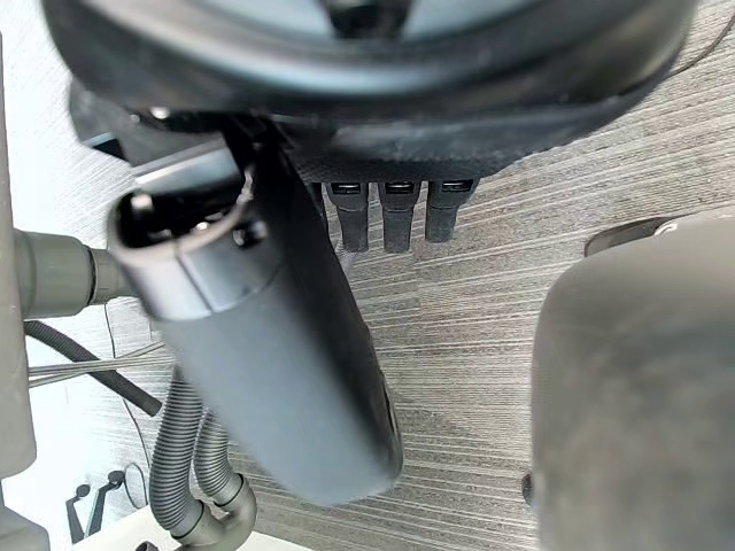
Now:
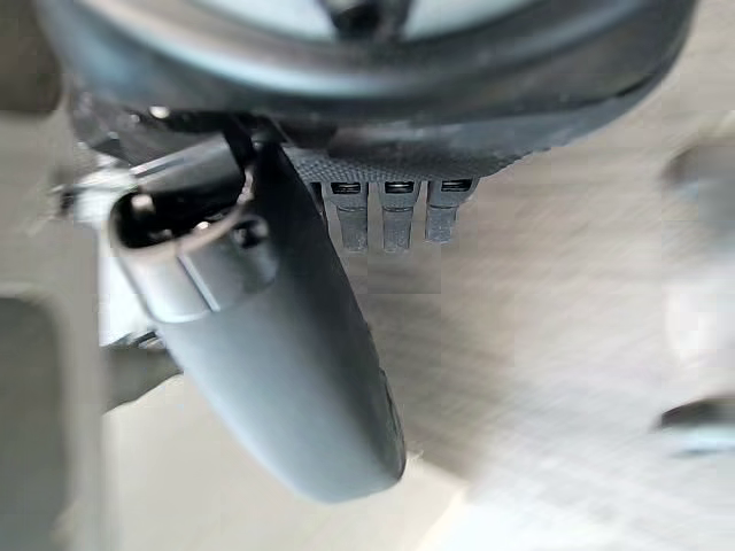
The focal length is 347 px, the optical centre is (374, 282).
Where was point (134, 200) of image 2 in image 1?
on the gripper
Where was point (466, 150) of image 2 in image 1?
on the gripper
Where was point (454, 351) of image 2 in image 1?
[460, 471]
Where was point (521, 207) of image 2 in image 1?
[492, 309]
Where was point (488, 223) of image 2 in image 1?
[463, 328]
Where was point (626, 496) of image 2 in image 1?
out of view
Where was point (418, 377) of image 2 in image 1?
[427, 507]
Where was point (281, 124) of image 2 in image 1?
on the gripper
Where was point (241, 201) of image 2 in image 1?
on the gripper
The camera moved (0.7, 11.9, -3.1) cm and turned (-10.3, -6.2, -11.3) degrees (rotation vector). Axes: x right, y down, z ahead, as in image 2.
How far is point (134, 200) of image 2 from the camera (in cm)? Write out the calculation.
Match in image 1: it moves with the camera, so can't triangulate
Estimated depth: about 5.7 cm
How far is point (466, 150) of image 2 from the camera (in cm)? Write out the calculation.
Match in image 1: it moves with the camera, so can't triangulate
Estimated depth: about 7.8 cm
